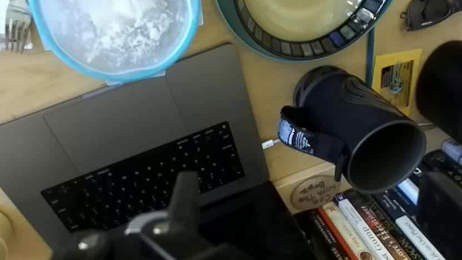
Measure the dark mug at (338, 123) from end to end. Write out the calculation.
True size: about 18.6 cm
Endpoints: (294, 92), (410, 173)
Apparent size = sqrt((410 - 294)^2 + (173 - 92)^2) = 141 px
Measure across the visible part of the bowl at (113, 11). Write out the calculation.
True size: about 16.0 cm
Endpoints: (31, 11), (198, 11)
Apparent size = 198 - 31 = 167 px
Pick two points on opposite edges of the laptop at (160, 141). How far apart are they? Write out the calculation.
True size: about 35.2 cm
Endpoints: (2, 188), (252, 114)
Apparent size = sqrt((252 - 2)^2 + (188 - 114)^2) = 261 px
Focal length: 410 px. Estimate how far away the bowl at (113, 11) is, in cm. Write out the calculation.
Distance from the camera = focal length * true size / apparent size = 410 * 16.0 / 167 = 39.3 cm
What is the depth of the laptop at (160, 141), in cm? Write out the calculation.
Distance from the camera = focal length * true size / apparent size = 410 * 35.2 / 261 = 55.3 cm
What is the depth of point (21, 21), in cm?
43.0
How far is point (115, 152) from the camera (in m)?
0.56
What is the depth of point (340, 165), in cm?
45.7
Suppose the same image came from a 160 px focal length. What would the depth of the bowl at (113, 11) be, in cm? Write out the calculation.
Distance from the camera = focal length * true size / apparent size = 160 * 16.0 / 167 = 15.3 cm
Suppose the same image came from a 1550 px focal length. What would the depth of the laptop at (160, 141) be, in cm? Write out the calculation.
Distance from the camera = focal length * true size / apparent size = 1550 * 35.2 / 261 = 209.0 cm
